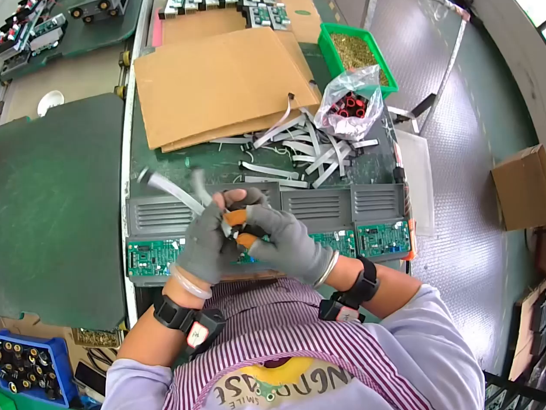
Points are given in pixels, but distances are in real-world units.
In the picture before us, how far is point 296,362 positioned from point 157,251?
1.066ft

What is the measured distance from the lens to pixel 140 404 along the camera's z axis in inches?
7.78

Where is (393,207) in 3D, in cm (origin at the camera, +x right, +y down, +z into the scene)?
(28.7, 0.3, 58.2)

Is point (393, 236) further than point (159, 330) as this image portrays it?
Yes

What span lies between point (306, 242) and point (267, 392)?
7.01 inches

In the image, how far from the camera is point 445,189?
5.611ft

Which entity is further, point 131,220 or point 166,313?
point 131,220

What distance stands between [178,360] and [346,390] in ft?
0.763

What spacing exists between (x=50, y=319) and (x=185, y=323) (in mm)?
463

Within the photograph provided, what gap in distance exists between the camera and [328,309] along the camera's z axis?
33.4cm

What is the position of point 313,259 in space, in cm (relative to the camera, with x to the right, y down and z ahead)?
(4.9, 6.4, 31.3)

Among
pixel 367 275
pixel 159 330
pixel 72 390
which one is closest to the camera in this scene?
pixel 159 330

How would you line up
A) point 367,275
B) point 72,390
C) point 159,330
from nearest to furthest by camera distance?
point 159,330 < point 367,275 < point 72,390

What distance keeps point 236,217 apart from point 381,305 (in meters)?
0.236

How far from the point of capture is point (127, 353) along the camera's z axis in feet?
0.911

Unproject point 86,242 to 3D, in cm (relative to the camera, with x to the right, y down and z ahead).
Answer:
(-41.6, 8.2, 48.5)

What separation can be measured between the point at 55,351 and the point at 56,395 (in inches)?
6.12

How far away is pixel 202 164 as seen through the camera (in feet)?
1.862

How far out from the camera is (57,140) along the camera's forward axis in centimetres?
51.6

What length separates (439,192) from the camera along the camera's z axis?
1.673 metres

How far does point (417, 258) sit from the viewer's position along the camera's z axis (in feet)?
4.997

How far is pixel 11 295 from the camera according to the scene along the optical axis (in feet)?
1.356

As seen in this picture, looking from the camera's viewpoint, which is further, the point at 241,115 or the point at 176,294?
the point at 241,115
